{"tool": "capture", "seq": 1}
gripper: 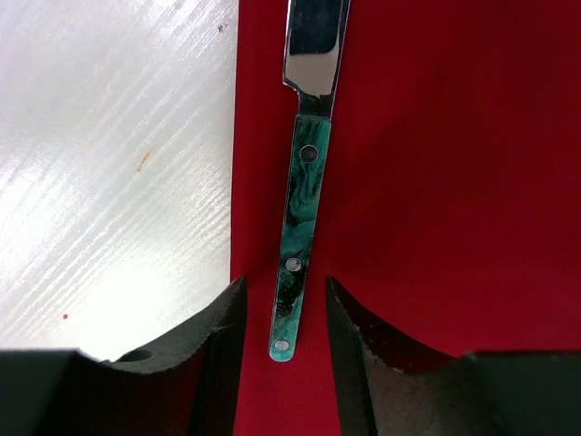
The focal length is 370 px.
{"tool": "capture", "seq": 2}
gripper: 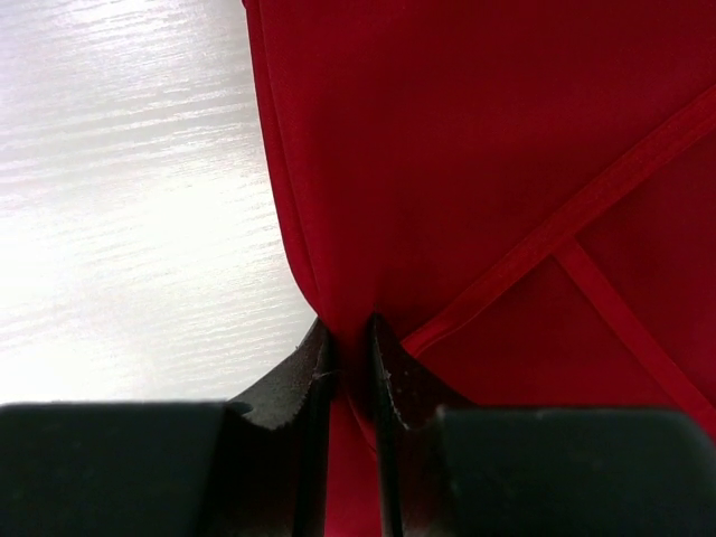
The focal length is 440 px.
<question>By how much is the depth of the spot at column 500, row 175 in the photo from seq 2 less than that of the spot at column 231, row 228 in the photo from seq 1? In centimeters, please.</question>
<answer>2.6</answer>
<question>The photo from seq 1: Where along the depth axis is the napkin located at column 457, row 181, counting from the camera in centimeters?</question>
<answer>13.8</answer>
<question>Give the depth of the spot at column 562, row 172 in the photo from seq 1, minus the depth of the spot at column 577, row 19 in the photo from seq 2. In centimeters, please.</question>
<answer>2.4</answer>
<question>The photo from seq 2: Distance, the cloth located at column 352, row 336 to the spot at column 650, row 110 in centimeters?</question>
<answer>10.8</answer>
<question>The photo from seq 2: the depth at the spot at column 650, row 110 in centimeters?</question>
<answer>12.1</answer>
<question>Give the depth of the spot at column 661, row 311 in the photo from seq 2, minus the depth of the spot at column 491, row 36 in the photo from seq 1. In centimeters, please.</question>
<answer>2.4</answer>
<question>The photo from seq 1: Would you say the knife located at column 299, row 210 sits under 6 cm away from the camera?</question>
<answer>no</answer>
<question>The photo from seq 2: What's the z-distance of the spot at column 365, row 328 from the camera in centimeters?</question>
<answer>14.0</answer>
